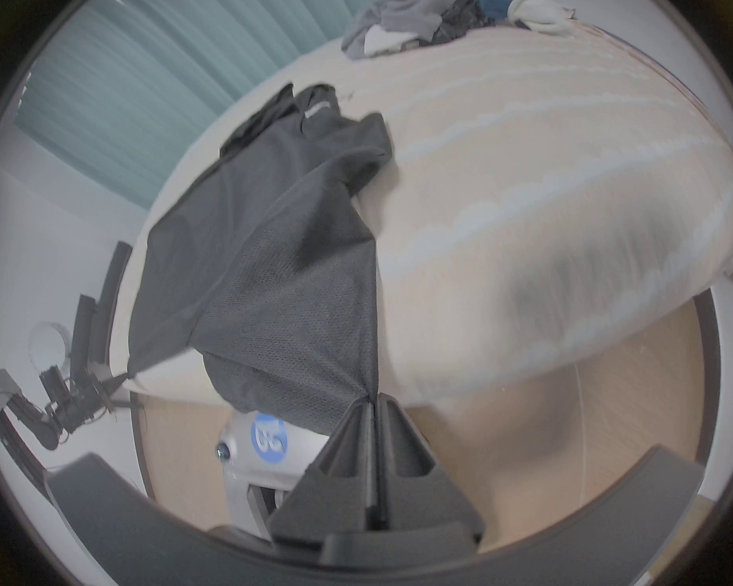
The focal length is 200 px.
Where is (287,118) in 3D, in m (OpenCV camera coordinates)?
(-0.114, -0.247, 0.224)

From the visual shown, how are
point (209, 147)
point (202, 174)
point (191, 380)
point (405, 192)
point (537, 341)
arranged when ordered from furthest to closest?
point (209, 147) > point (202, 174) > point (191, 380) > point (405, 192) > point (537, 341)

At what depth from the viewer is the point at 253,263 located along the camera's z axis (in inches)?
4.34

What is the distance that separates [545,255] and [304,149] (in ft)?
0.680

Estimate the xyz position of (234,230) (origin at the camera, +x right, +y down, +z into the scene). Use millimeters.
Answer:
(-129, -61, 174)

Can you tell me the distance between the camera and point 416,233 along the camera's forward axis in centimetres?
10.4

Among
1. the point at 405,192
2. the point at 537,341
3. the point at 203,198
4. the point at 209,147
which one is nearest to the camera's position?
the point at 537,341

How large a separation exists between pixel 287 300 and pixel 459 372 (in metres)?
0.099

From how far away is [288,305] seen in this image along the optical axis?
11.1cm

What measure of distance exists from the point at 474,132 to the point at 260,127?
1.012ft

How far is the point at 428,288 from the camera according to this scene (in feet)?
0.310

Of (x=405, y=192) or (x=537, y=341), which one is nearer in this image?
(x=537, y=341)

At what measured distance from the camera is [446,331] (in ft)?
0.292

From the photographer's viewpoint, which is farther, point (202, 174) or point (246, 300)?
point (202, 174)

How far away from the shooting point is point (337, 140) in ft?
0.481

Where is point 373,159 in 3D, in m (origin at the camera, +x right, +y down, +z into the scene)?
(0.004, -0.087, 0.118)

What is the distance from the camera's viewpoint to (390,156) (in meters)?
0.125

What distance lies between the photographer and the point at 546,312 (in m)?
0.072

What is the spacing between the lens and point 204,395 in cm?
16.1

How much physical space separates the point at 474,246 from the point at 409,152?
8.4 cm

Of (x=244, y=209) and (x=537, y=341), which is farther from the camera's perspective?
(x=244, y=209)

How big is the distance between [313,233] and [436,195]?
0.236 ft
